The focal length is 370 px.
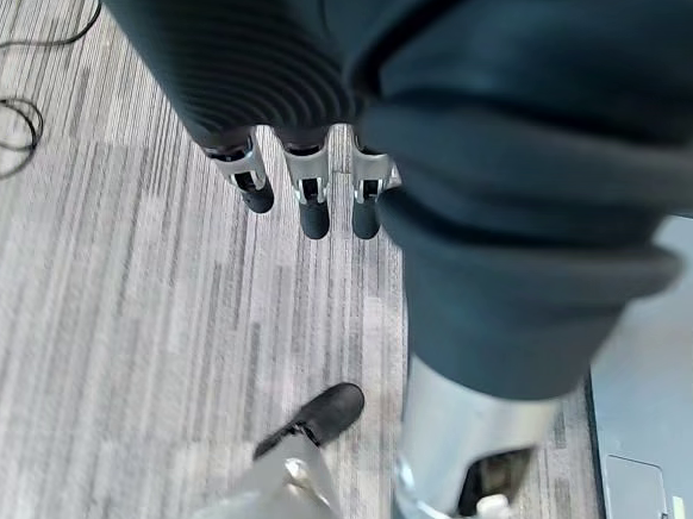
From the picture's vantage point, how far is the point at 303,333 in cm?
55.7

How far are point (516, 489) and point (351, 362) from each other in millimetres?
484

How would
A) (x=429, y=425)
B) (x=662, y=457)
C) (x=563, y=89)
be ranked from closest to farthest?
(x=563, y=89) → (x=429, y=425) → (x=662, y=457)

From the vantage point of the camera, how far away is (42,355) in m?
0.488

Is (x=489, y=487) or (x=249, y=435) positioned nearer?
(x=489, y=487)

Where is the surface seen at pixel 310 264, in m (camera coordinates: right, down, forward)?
(-0.057, 0.009, 0.588)

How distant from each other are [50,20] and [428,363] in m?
0.816

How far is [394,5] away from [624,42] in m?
0.023

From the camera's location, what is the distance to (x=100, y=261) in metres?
0.530

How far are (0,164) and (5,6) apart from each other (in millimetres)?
270

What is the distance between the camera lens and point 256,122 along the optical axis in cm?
7.3

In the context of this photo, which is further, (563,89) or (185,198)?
(185,198)

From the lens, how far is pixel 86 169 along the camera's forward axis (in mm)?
557

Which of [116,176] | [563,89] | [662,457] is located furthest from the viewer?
[116,176]

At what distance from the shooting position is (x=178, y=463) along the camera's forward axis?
48.1 cm

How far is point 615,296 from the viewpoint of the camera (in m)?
0.052

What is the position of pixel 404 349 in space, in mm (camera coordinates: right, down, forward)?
(92, 144, 585)

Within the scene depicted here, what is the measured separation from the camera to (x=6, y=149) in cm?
54.3

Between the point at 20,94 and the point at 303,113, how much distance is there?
0.718 m

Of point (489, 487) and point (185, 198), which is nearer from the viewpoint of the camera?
point (489, 487)

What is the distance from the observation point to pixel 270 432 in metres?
0.513

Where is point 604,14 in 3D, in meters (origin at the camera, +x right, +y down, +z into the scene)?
(0.025, -0.024, 0.037)

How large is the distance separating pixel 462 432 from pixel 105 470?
0.568 meters
